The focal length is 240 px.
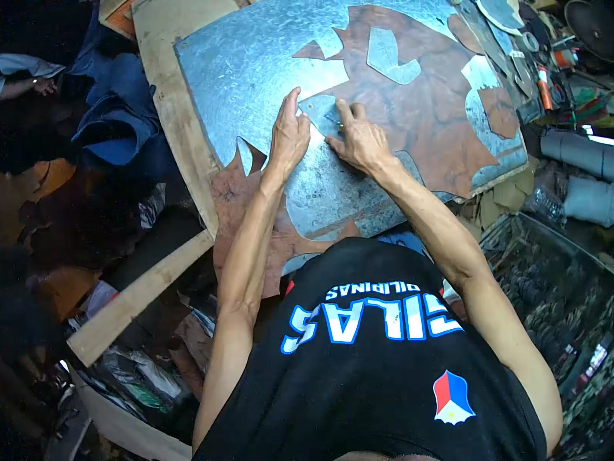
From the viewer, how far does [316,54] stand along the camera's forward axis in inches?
15.59

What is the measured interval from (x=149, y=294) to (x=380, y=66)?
58.7cm

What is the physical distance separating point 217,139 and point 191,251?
23.1cm

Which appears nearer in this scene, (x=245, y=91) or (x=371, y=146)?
(x=371, y=146)

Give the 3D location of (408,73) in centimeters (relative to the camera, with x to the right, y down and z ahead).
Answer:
(22.0, -34.6, 39.9)

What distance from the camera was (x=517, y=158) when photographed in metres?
0.42

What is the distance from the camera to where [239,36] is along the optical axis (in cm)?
38.1

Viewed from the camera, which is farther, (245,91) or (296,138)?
(245,91)

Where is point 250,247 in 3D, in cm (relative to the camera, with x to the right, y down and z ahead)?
(-8.3, 2.5, 33.9)

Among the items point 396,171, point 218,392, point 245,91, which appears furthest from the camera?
point 245,91

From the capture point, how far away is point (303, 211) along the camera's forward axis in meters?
0.48

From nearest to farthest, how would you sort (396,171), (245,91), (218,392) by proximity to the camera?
(218,392), (396,171), (245,91)

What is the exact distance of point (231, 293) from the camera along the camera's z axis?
1.047 ft

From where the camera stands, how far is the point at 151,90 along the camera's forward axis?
1.282 ft

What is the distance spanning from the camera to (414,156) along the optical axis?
444 mm

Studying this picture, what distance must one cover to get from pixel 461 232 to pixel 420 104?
0.30m

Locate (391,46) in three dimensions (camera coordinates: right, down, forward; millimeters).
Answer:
(185, -412, 381)

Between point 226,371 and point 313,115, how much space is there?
452 mm

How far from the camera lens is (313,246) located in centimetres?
48.5

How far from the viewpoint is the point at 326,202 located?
1.556ft

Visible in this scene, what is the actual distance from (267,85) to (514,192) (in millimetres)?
1755

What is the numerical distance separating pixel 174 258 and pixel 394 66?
57.9 cm

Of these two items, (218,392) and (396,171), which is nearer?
(218,392)
